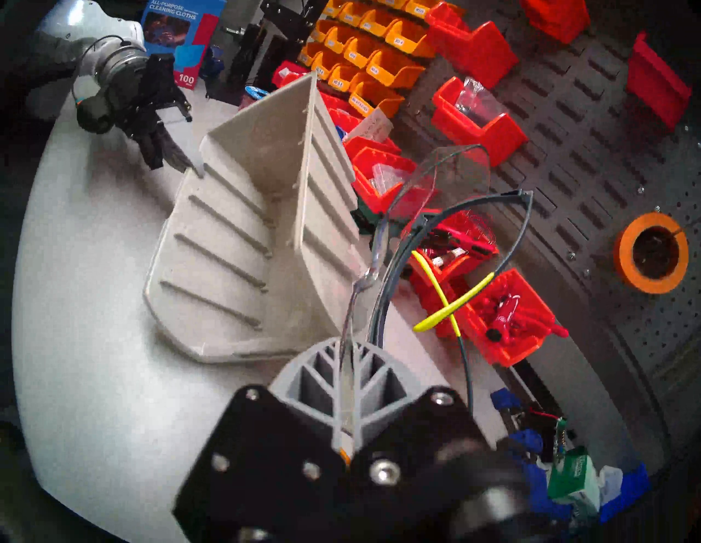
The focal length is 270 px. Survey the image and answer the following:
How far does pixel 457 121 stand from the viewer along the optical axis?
1.133 ft

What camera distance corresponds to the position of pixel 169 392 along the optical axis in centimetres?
20.7

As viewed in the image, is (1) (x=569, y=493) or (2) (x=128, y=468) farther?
(1) (x=569, y=493)

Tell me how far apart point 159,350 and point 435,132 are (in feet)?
1.945

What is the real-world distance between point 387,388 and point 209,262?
0.215m

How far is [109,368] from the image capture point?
190 mm

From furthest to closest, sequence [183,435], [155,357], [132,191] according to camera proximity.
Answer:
[132,191], [155,357], [183,435]

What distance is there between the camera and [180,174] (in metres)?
0.387

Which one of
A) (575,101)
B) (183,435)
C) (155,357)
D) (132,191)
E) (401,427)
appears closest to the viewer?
(401,427)

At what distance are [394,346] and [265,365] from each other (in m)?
0.199

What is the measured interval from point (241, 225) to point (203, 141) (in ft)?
0.329

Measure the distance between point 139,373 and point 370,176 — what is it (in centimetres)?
45.1

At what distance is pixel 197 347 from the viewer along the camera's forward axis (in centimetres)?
21.5

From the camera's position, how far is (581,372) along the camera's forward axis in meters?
0.356

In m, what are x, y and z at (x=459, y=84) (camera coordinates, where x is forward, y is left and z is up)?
(0.355, -0.168, 0.274)

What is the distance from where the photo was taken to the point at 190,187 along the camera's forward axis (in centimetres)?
24.3

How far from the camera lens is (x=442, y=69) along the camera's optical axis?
1.632 feet

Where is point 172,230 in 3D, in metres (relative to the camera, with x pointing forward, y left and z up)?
(0.214, 0.148, 0.034)

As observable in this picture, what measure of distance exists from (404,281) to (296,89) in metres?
0.387

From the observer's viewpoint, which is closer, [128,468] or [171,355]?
[128,468]

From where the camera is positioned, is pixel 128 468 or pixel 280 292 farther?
pixel 280 292

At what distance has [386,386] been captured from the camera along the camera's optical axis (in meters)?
0.092

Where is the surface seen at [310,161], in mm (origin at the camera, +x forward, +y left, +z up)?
(187, 25, 78)
